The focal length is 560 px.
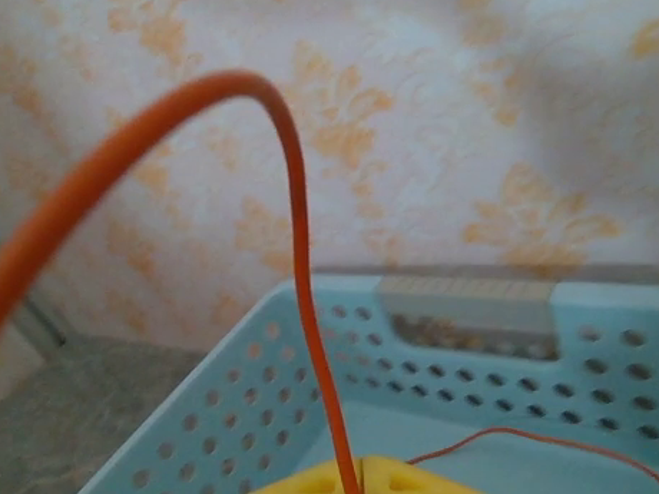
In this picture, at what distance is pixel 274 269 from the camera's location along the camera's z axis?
318 millimetres

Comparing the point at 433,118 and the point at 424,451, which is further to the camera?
the point at 424,451

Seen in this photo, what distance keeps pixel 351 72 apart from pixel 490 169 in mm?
63

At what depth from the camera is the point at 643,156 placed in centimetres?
17.2

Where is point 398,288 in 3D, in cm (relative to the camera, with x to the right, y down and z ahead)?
(3.0, 1.8, 24.0)

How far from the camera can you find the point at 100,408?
42.7 cm

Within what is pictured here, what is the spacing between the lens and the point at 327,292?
26.5 cm

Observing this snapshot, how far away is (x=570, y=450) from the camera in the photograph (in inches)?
8.91

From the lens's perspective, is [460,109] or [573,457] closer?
[460,109]

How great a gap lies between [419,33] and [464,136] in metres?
0.039

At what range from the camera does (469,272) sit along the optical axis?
24.0 cm

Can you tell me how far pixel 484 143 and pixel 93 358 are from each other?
424 mm

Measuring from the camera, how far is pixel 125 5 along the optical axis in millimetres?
255

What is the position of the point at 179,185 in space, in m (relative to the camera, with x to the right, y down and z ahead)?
(-0.082, -0.034, 0.317)

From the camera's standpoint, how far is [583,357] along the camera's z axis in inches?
7.74

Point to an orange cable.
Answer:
[304,262]

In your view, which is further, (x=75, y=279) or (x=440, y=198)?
(x=75, y=279)

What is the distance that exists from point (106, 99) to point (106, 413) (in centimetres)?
23.5
